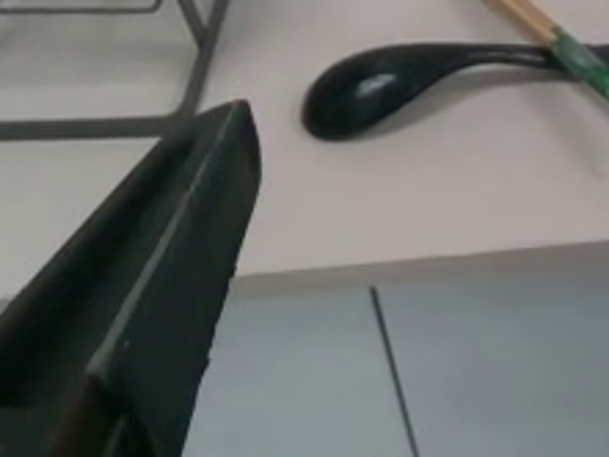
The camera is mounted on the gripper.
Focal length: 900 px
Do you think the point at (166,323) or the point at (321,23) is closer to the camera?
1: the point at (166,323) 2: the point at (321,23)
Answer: 1
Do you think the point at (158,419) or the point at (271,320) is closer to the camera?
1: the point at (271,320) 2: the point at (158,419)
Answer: 2
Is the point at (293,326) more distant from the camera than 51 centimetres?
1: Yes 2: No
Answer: 2
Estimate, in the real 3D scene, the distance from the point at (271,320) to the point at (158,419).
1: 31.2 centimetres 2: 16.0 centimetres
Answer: 1
